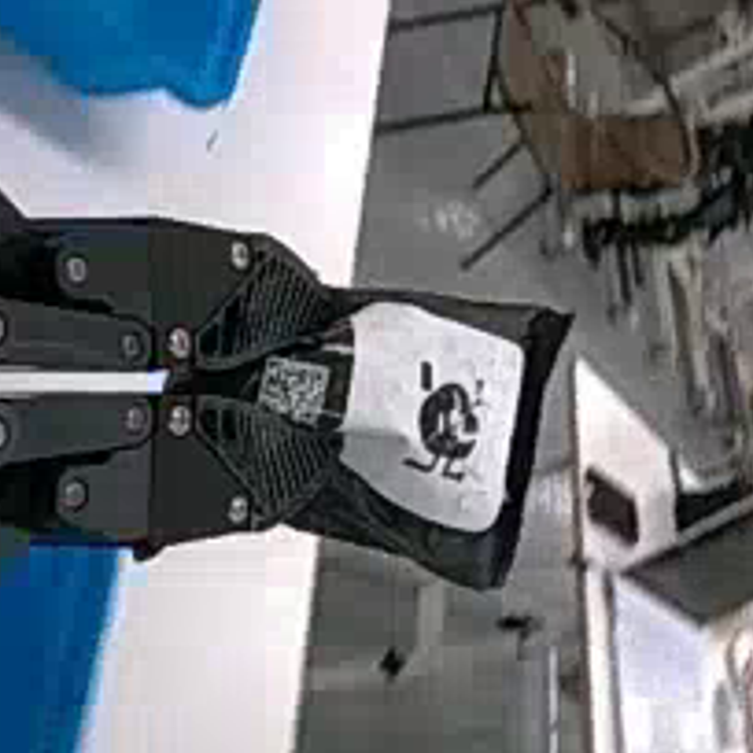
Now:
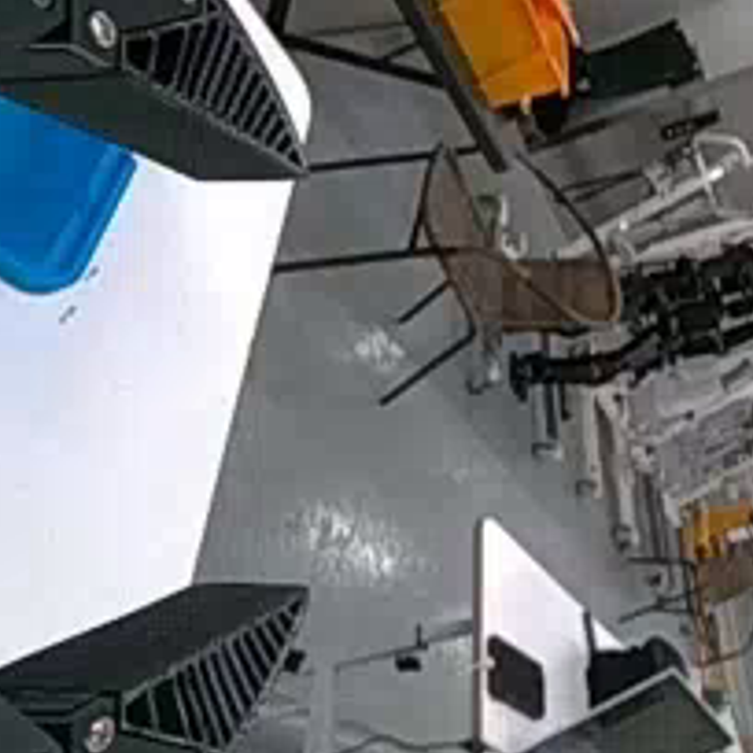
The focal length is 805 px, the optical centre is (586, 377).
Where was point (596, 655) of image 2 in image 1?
[681, 494]
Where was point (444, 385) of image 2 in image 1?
[521, 250]
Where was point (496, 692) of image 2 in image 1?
[596, 514]
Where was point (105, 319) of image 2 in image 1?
[243, 147]
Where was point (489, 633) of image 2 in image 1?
[586, 465]
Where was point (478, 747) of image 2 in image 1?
[581, 562]
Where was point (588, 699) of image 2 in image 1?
[677, 532]
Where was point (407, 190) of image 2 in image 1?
[479, 46]
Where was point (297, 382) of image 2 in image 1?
[381, 247]
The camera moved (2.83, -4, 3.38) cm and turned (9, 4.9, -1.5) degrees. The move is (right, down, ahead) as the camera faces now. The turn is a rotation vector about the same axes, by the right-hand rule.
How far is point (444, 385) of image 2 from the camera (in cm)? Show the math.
Match in image 1: (521, 250)
Lens distortion: small
Corrected for the turn = (521, 250) rotated by (-9, -4.9, 1.5) degrees = (454, 374)
Disparity in y = 374 − 385 = -11 px
Pixels from centre = 374 − 377 = -3 px
Depth = (focal length × move down − pixels from centre × move ahead) ÷ disparity = (805 × (-4) − (-3) × 3.38) ÷ (-11) = (-3220 − (-10.14)) ÷ (-11) = -3209.86 ÷ (-11) = 291.8 cm
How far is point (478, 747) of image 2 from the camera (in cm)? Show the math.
Match in image 1: (581, 562)
Lens distortion: small
Corrected for the turn = (581, 562) rotated by (-9, -4.9, 1.5) degrees = (503, 701)
Disparity in y = 701 − 747 = -46 px
Pixels from centre = 701 − 377 = 324 px
Depth = (focal length × move down − pixels from centre × move ahead) ÷ disparity = (805 × (-4) − 324 × 3.38) ÷ (-46) = (-3220 − 1095.12) ÷ (-46) = -4315.12 ÷ (-46) = 93.8 cm
